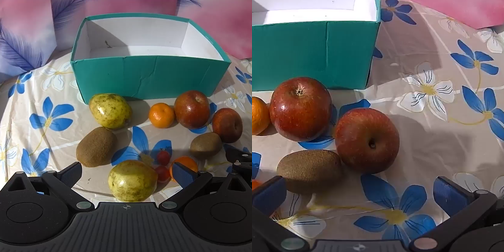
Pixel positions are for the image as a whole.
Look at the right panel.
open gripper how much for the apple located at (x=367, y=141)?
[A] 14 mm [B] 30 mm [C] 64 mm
C
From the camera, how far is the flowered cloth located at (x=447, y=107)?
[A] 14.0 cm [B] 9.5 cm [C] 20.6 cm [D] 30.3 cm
D
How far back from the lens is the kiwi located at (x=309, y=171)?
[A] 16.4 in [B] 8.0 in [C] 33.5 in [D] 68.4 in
B
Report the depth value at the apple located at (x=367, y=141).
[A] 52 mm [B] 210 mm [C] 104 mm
B
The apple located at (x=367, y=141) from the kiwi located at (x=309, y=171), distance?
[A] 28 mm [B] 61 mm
B
